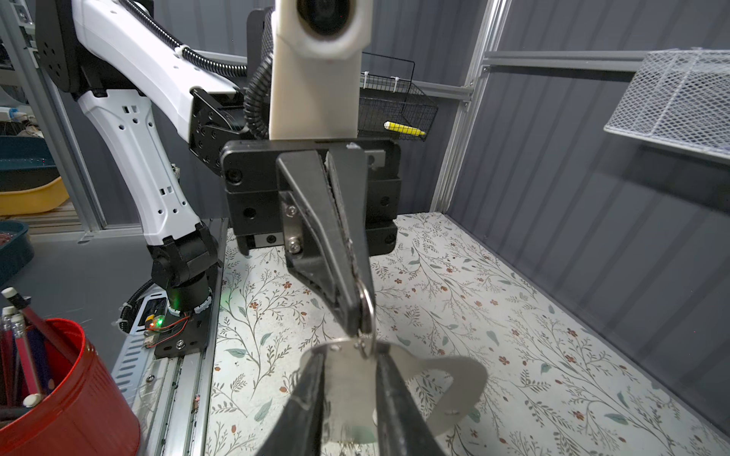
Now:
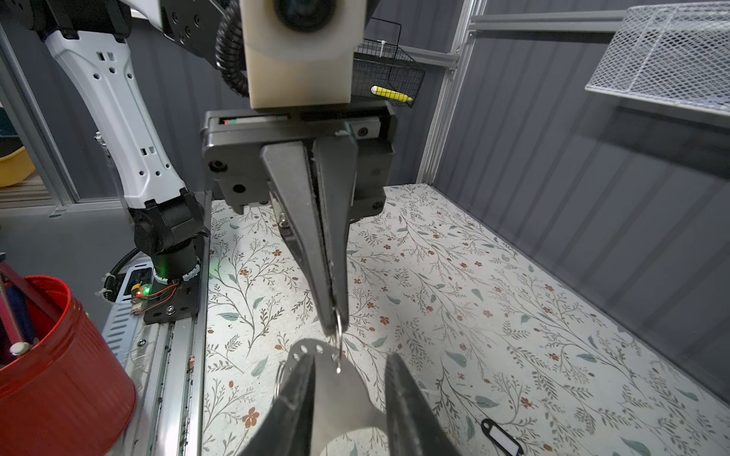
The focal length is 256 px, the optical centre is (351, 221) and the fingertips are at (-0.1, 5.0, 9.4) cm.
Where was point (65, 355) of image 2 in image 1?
[74, 403]
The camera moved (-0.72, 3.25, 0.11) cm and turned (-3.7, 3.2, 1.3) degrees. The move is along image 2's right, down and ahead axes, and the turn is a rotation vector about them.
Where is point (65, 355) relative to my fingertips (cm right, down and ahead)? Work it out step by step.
In image 1: (74, 403)
Lens distortion: small
Corrected for the turn = (74, 403) rotated by (3.7, -3.2, -1.3) degrees = (59, 396)
Parallax in y = 396 - 355 = 41 px
Pixels from centre = 396 - 221 = 175 px
Depth = (focal length * move down - pixels from centre * move ahead) / parallax = (256 * 3.25 - 175 * 0.11) / 41 = (832 - 19.25) / 41 = 812.75 / 41 = 19.8 cm
Right of the camera: about -22.2 cm
Down from the camera: about 9.7 cm
From the fingertips = (right, down, depth) - fingertips = (-22.2, 9.7, 19.8) - (-0.1, 5.0, 9.4) = (-22.1, 4.7, 10.4) cm
Is that point where the fingertips would close? no
